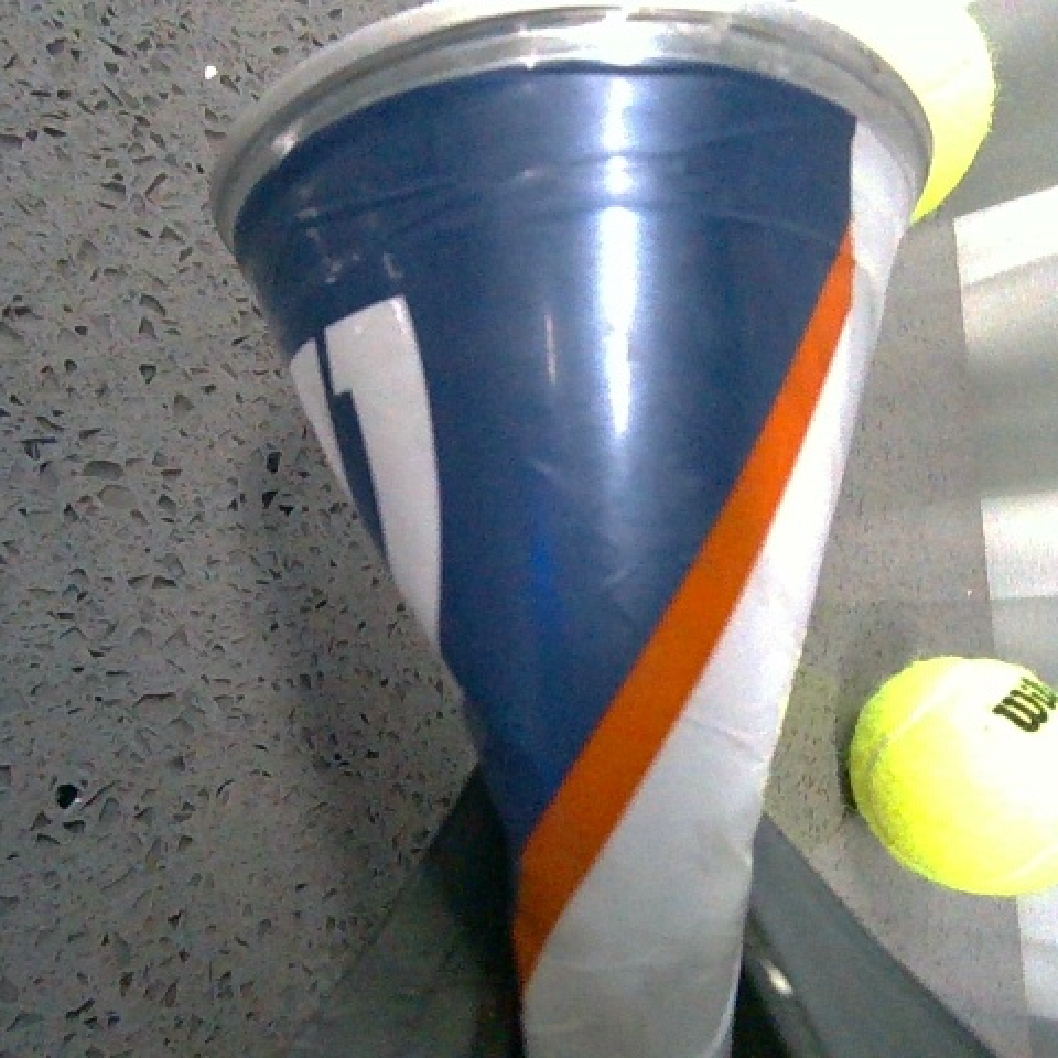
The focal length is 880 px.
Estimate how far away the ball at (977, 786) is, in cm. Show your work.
True size ≈ 6.5 cm
Endpoints: (977, 660), (977, 893)
Size in the image = 893 − 660 = 233 px
Distance = focal length × true size / size in the image = 880 × 6.5 / 233 = 24.5 cm
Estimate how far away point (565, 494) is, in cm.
6.0
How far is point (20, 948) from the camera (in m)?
0.100
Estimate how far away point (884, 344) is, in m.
0.346
